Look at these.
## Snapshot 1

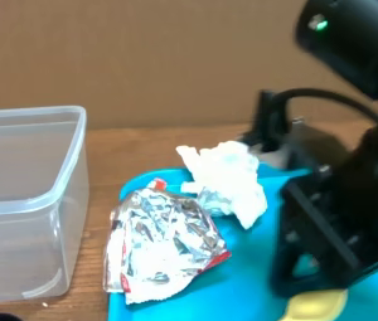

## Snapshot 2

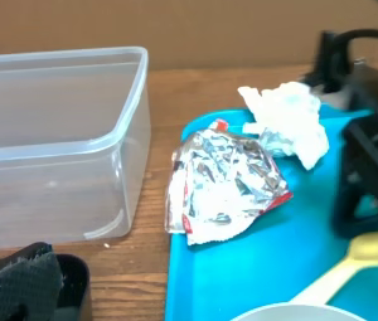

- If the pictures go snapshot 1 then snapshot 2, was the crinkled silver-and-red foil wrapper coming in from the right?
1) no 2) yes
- 1
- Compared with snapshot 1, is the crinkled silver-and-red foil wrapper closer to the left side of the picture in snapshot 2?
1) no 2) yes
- 1
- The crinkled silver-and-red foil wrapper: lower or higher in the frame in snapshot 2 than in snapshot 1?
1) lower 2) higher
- 2
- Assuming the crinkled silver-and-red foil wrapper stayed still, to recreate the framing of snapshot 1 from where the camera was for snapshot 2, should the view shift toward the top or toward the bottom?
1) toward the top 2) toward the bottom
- 1
